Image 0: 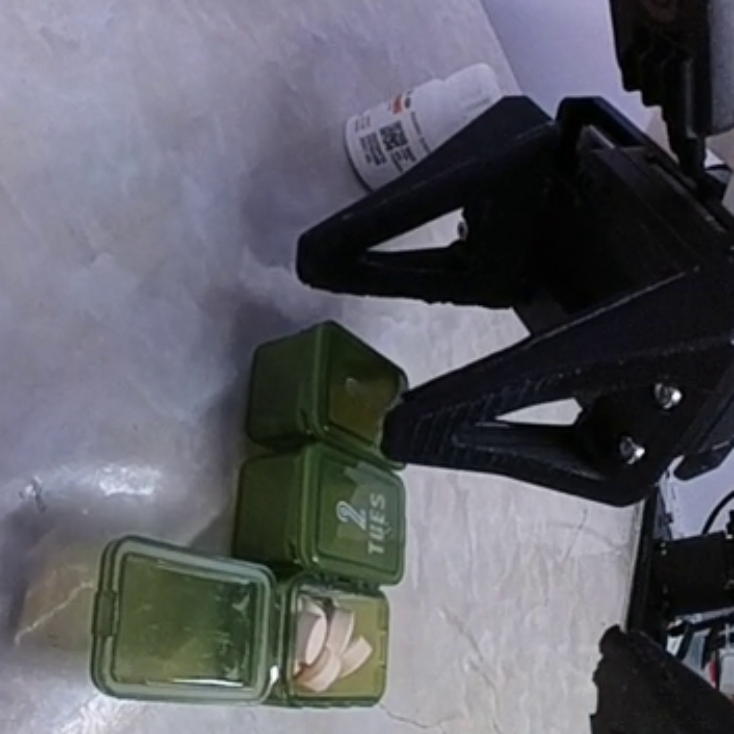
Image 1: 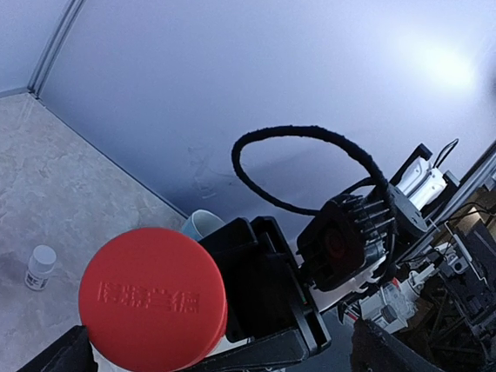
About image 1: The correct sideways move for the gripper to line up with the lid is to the left.
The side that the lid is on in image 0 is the left.
